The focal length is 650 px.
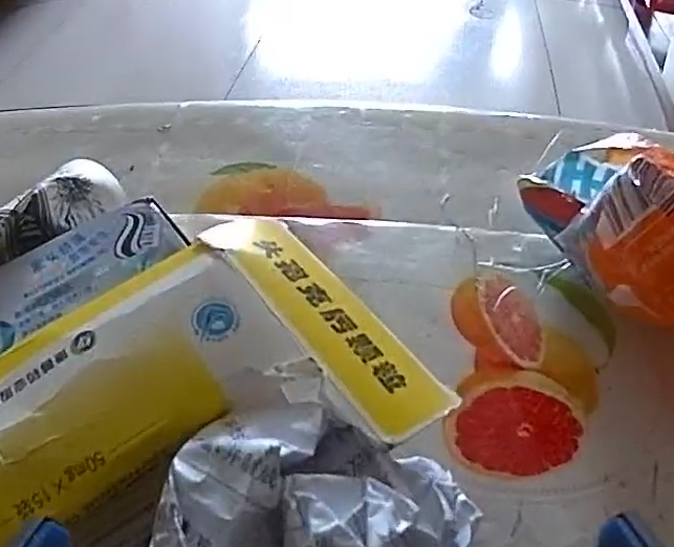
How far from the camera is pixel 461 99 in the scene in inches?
42.68

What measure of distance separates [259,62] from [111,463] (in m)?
1.18

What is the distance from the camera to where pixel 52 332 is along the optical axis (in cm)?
13.8

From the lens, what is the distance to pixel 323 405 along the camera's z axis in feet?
0.42

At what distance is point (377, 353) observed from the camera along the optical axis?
14.5 cm

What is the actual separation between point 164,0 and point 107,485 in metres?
1.60

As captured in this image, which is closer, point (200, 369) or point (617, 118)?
point (200, 369)

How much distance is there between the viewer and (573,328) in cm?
19.3

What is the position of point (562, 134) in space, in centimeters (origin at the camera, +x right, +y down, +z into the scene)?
(9.7, -6.2, 26.4)

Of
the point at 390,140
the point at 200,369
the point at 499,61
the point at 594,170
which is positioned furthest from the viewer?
the point at 499,61

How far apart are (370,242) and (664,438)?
0.12 m

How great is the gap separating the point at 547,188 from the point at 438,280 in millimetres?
48

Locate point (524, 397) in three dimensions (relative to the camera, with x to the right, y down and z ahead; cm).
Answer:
(5.4, 3.5, 17.7)

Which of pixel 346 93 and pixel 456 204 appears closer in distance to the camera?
pixel 456 204

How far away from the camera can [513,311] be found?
0.655 ft

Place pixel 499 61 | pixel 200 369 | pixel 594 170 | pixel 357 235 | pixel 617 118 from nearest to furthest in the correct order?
pixel 200 369 < pixel 594 170 < pixel 357 235 < pixel 617 118 < pixel 499 61

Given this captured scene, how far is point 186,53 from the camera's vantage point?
1.26 metres

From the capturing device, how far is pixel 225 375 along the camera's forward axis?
0.435ft

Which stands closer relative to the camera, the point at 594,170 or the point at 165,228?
the point at 165,228

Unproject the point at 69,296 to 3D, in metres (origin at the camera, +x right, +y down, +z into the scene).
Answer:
(-0.066, 0.005, 0.151)

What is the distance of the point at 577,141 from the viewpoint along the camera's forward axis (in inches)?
10.23

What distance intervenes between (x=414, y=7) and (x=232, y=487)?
141.6cm

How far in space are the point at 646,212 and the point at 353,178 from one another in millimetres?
124
